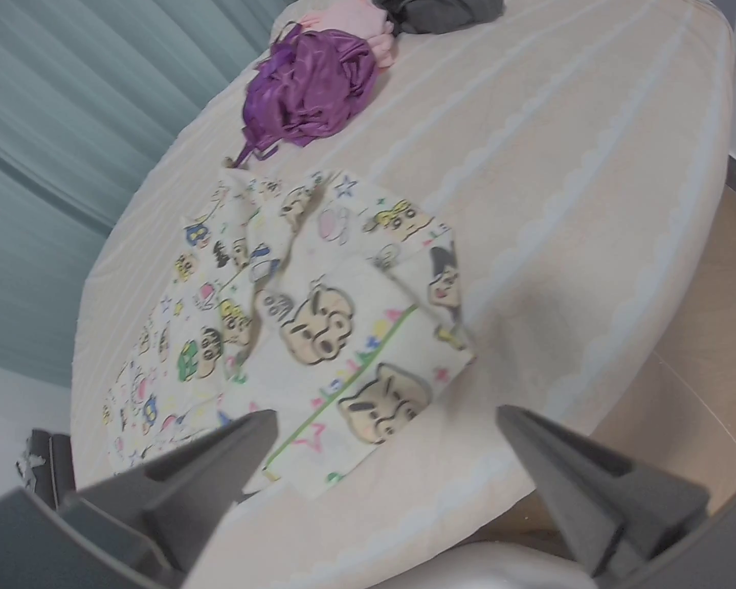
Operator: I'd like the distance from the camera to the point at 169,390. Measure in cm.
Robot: 27.5 centimeters
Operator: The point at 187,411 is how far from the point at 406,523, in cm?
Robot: 24.3 centimeters
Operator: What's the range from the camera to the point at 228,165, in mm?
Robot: 331 millimeters
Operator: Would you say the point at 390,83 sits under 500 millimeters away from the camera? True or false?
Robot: true
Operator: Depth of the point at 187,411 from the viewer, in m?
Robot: 0.242 meters
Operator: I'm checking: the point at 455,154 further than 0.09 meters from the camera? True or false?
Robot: true
